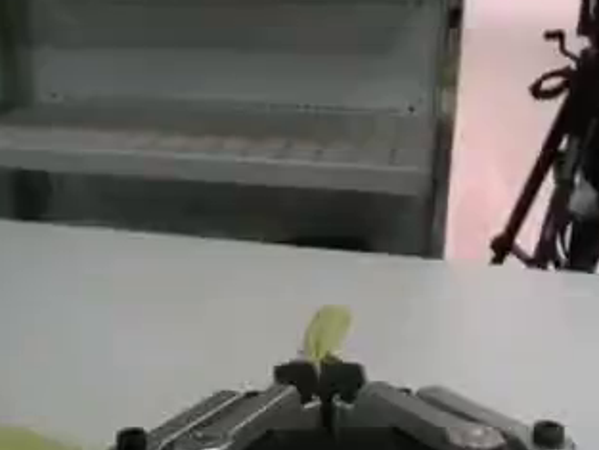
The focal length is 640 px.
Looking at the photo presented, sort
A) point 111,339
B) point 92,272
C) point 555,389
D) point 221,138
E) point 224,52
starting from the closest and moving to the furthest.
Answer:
point 555,389, point 111,339, point 92,272, point 221,138, point 224,52

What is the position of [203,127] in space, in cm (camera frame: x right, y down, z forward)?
(-17.7, -18.0, 118.1)

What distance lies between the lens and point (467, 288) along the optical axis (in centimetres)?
44.6

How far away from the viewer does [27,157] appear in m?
1.068

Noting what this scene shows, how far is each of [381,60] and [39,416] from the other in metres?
1.043

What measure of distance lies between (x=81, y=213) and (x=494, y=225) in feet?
3.000

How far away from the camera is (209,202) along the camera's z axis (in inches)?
53.95

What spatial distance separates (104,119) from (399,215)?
2.001 feet

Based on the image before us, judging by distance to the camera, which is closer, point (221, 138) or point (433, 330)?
point (433, 330)

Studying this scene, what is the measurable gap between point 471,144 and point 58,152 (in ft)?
2.530

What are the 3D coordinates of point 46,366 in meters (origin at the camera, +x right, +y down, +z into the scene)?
(-0.144, 0.081, 0.358)

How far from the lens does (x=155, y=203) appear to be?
4.595 ft

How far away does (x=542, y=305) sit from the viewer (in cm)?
42.1

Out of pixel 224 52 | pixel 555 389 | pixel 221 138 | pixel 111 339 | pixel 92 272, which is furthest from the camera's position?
pixel 224 52

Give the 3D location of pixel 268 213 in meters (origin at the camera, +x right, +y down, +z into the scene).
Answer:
(-0.065, -0.023, 1.346)

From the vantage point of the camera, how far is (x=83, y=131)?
116.5 cm

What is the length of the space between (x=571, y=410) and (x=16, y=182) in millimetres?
1367

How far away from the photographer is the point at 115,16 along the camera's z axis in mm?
1325

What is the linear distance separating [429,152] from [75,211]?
2.791 ft

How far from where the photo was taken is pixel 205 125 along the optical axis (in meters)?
1.195

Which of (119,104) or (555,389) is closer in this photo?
(555,389)

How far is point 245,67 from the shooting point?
1.297m

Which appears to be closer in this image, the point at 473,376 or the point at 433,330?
the point at 473,376
